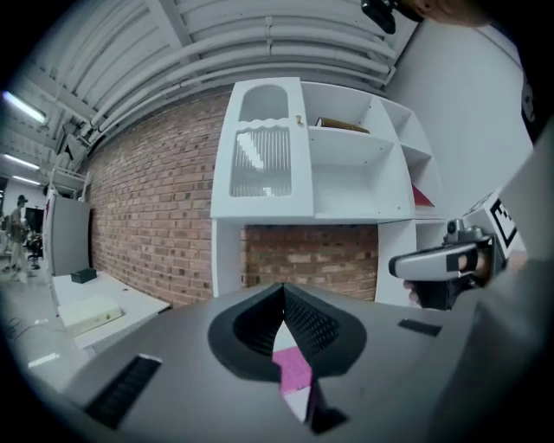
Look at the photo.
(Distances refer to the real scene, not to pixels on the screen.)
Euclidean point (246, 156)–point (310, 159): 0.200 meters.
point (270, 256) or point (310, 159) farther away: Point (270, 256).
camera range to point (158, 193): 0.705 meters.
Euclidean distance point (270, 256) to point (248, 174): 0.430 meters.
